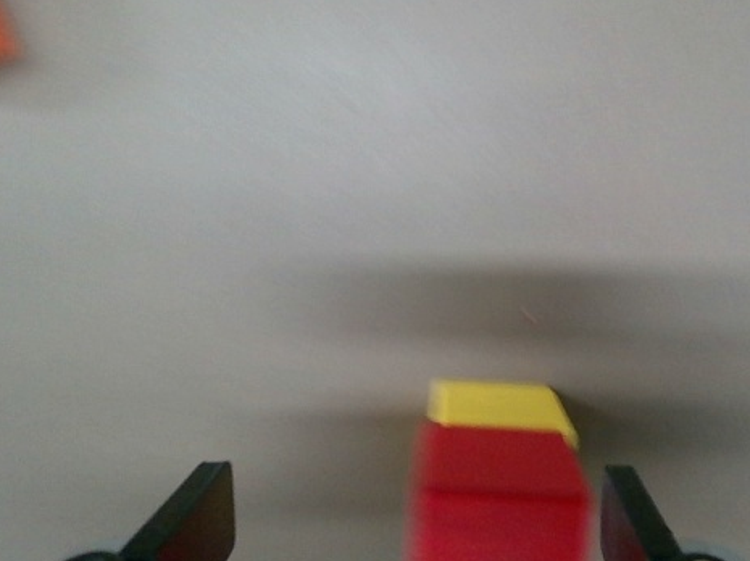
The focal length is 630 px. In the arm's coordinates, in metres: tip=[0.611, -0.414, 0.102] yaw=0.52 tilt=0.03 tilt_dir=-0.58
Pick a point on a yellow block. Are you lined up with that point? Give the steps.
Yellow block: at (458, 403)
Going straight down, the gripper lands at: (430, 360)
Gap right in the picture ≈ 0.011 m
Gap up in the picture ≈ -0.011 m
Picture right, in the arm's axes = (cos(yaw), sin(yaw)) = (cos(0.52), sin(0.52)) = (0.868, 0.497)
Picture up, in the arm's axes = (-sin(yaw), cos(yaw)) = (-0.497, 0.868)
Move = gap right × picture right + gap up × picture up = 0.011 × (0.868, 0.497) + (-0.011) × (-0.497, 0.868) = (0.015, -0.004) m
Goal = tip + move = (0.611, -0.414) + (0.015, -0.004) = (0.626, -0.418) m
Distance to move = √(0.015² + (-0.004)²) = 0.016 m
Lined up (within 0.02 m)? 0.016 < 0.02, so yes
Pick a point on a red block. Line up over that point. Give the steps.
Red block: at (502, 497)
Going straight down, the gripper lands at: (430, 360)
Gap right in the picture ≈ 0.022 m
Gap up in the picture ≈ -0.012 m
Picture right, in the arm's axes = (cos(yaw), sin(yaw)) = (cos(0.52), sin(0.52)) = (0.868, 0.497)
Picture up, in the arm's axes = (-sin(yaw), cos(yaw)) = (-0.497, 0.868)
Move = gap right × picture right + gap up × picture up = 0.022 × (0.868, 0.497) + (-0.012) × (-0.497, 0.868) = (0.025, 0.001) m
Goal = tip + move = (0.611, -0.414) + (0.025, 0.001) = (0.636, -0.413) m
Distance to move = √(0.025² + 0.001²) = 0.025 m
Lined up before the move (within 0.02 m)? 0.025 ≥ 0.02, so no
